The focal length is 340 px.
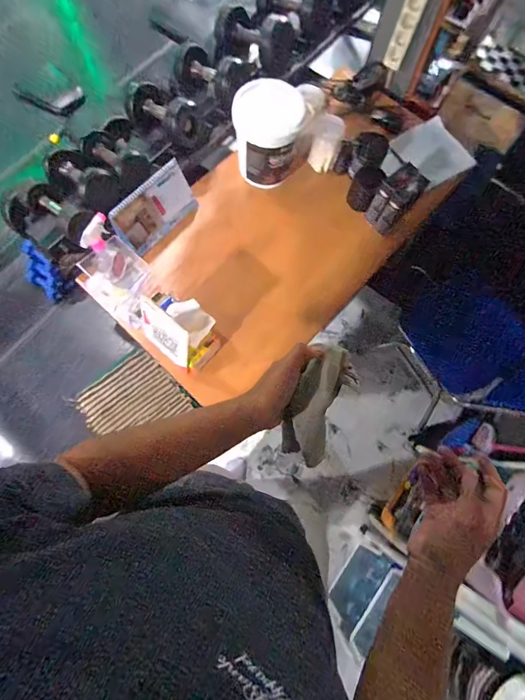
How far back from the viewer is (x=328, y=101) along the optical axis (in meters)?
1.27

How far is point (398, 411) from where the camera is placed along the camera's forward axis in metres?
1.70

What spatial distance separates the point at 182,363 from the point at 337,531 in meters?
1.22

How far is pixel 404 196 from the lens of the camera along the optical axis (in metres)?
0.96

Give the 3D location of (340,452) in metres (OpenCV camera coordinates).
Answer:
(0.403, 0.527, 1.737)

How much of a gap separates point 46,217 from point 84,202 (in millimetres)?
163

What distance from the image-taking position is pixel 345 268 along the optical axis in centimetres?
98.8

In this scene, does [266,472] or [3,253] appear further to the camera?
[3,253]

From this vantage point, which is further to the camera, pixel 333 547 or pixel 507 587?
pixel 333 547

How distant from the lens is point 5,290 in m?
2.04

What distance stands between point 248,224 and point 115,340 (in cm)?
138.6

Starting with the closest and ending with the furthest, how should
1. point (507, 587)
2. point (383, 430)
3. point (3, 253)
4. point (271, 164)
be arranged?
point (507, 587) → point (271, 164) → point (383, 430) → point (3, 253)

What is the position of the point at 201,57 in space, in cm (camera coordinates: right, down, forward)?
(-20.8, -100.1, 115.5)

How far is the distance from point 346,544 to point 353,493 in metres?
0.22

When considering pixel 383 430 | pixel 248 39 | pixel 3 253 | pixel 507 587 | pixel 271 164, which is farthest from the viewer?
pixel 3 253

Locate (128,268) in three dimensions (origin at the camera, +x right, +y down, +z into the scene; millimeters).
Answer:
(-382, -232, 961)

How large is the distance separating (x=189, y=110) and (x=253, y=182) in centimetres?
27.1

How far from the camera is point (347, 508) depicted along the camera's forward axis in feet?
5.23

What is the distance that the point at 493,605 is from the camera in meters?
0.73

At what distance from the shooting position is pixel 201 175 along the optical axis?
1.15 metres

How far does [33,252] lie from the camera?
5.623ft

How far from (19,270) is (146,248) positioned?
1.52 meters

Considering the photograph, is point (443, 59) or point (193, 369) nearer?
point (193, 369)
